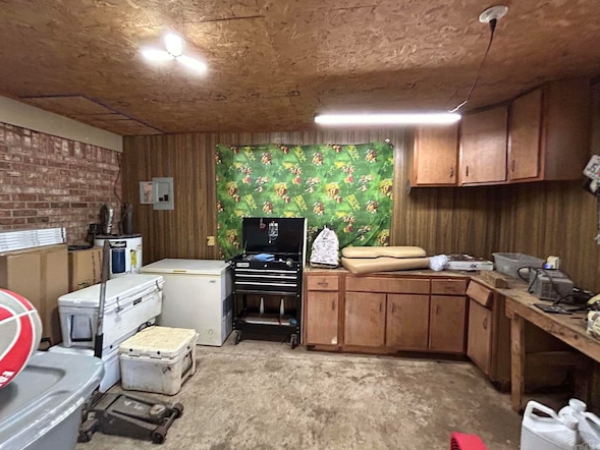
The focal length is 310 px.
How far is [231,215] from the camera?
12.7ft

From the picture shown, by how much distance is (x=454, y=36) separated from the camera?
1626mm

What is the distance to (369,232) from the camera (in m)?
3.69

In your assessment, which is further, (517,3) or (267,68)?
(267,68)

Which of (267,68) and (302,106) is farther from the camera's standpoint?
(302,106)

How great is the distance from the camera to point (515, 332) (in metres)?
2.30

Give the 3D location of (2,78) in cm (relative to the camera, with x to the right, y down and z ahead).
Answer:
(-214, -105, 218)

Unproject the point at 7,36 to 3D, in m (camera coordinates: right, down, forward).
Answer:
(-1.58, -1.02, 1.63)

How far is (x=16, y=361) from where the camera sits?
943 millimetres

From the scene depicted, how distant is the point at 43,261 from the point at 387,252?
10.0 feet

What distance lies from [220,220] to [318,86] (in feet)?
7.19

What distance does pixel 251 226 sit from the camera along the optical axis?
3.77 metres

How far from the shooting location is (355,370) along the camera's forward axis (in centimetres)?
293

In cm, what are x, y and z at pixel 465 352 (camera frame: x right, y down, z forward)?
(163, 126, 310)

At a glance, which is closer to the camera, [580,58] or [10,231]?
[580,58]

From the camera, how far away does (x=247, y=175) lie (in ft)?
12.5

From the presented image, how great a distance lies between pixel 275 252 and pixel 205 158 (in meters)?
1.49

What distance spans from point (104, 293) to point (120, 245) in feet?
3.64

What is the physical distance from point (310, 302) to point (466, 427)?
1.59m

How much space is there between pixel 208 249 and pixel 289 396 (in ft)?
6.88

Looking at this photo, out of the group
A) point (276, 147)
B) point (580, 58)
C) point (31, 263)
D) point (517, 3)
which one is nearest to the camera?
point (517, 3)

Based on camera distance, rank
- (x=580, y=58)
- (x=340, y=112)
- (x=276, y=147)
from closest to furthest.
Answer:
(x=580, y=58), (x=340, y=112), (x=276, y=147)

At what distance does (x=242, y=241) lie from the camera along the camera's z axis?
3.83 m
